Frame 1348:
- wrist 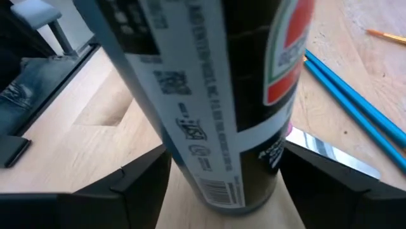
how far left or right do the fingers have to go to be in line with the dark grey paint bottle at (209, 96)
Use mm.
9 millimeters to the left
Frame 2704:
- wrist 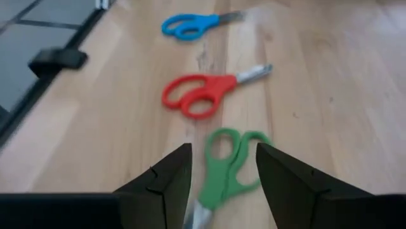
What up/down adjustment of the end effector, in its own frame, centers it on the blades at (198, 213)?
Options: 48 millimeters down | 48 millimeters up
48 millimeters down
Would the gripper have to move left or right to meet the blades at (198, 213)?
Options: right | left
left
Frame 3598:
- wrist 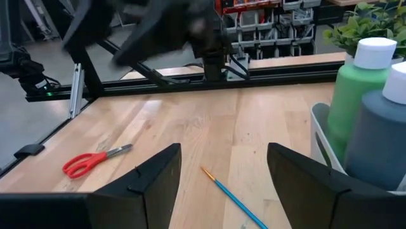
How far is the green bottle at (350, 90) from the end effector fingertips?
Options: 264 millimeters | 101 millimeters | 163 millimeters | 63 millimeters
163 millimeters
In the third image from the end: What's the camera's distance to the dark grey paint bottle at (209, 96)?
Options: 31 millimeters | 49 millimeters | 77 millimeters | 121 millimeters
49 millimeters
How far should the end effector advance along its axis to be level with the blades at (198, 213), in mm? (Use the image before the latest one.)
6 millimeters
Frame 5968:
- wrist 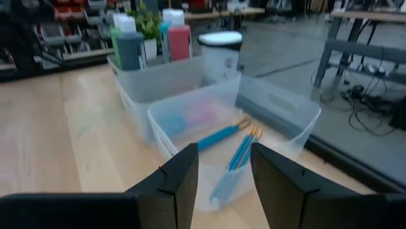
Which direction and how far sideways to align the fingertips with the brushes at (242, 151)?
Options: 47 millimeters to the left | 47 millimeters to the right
47 millimeters to the right
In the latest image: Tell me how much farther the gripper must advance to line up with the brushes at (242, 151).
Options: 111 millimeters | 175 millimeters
175 millimeters
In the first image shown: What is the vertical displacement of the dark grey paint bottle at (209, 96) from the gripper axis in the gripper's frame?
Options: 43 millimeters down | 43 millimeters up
43 millimeters up
